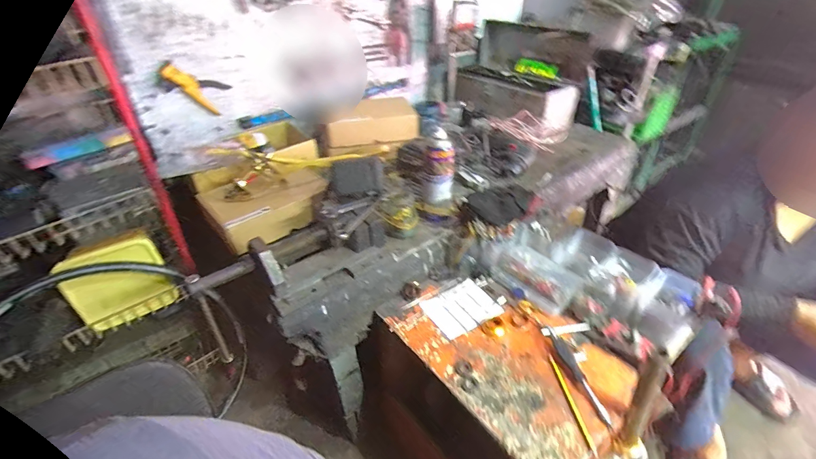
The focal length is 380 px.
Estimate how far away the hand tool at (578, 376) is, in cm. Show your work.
Edge pixels: (549, 327), (611, 426)
Actual size across the view ≈ 20.3 cm
Apparent size = √((611 − 549)² + (426 − 327)²) = 117 px
Distance from the camera = focal length × actual size / apparent size = 380 × 20.3 / 117 = 65.9 cm
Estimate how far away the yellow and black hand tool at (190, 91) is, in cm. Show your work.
Edge pixels: (163, 62), (230, 88)
Actual size across the view ≈ 19.4 cm
Apparent size = √((230 − 163)² + (88 − 62)²) = 72 px
Distance from the camera = focal length × actual size / apparent size = 380 × 19.4 / 72 = 102.4 cm
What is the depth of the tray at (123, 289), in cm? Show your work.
Edge pixels: (66, 300), (164, 260)
Actual size across the view ≈ 25.4 cm
Apparent size = √((164 − 66)² + (300 − 260)²) = 106 px
Distance from the camera = focal length × actual size / apparent size = 380 × 25.4 / 106 = 91.1 cm
